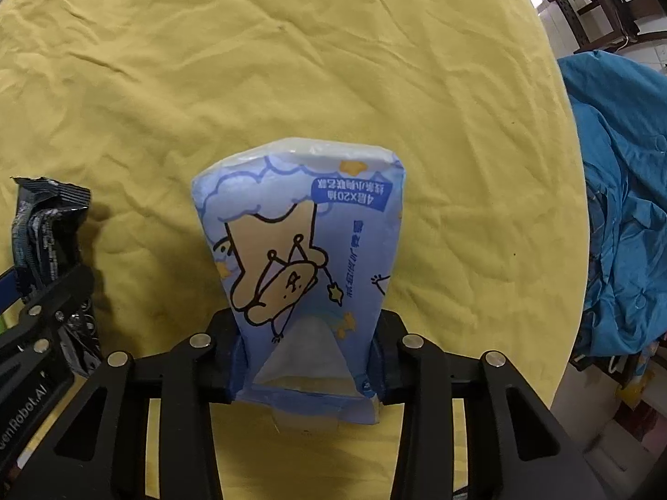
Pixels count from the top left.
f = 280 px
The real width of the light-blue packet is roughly 4.9 centimetres.
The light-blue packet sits 7.4 centimetres from the camera.
